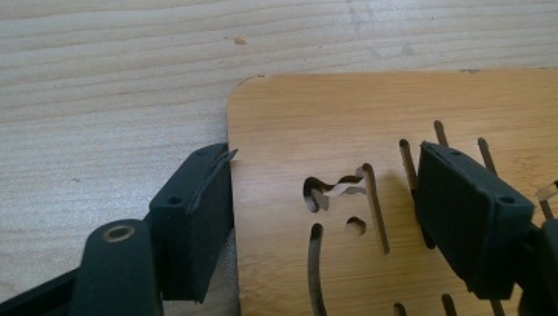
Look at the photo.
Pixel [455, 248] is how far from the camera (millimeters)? 74 millimeters
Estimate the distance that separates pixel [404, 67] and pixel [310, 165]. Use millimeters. 69 millimeters
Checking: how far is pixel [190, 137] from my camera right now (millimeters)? 118 millimeters
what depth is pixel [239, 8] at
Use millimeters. 141 millimeters
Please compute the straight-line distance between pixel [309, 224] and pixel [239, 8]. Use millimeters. 96 millimeters
